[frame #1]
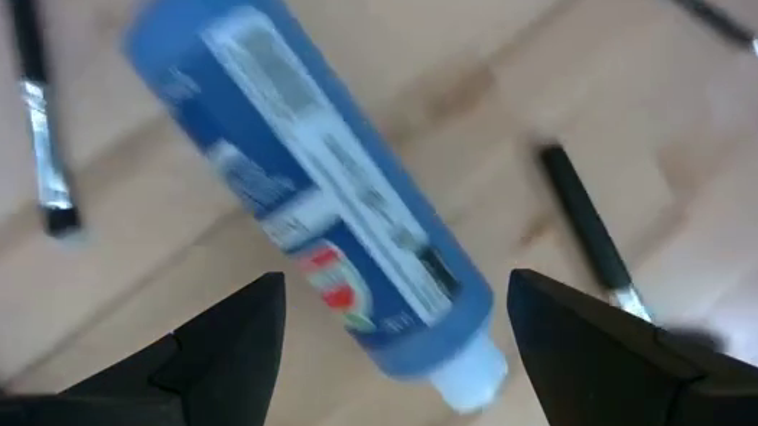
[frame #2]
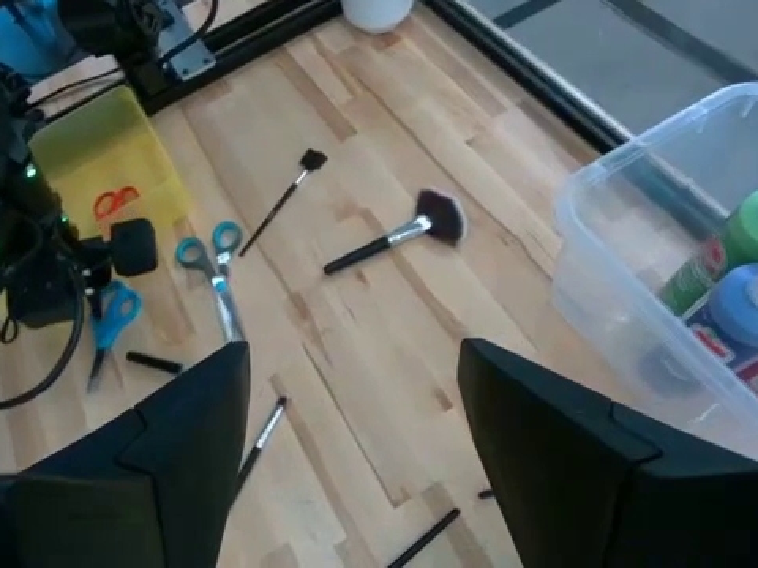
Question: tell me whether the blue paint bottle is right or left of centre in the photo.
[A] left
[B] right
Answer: [B]

